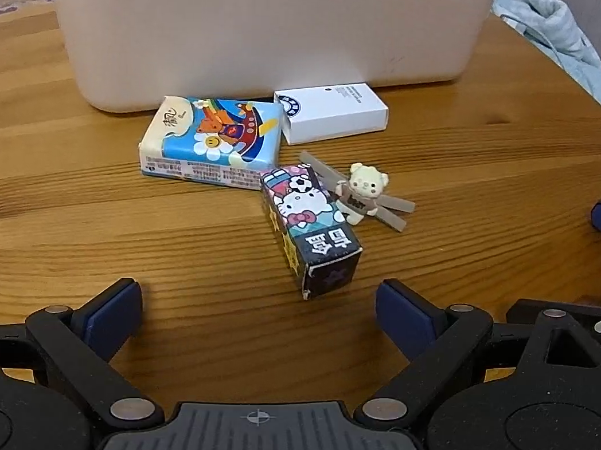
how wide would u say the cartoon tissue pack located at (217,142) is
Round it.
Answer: 6 cm
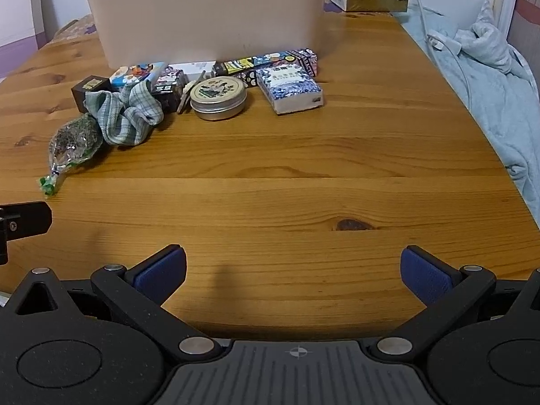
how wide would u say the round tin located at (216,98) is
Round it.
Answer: 5 cm
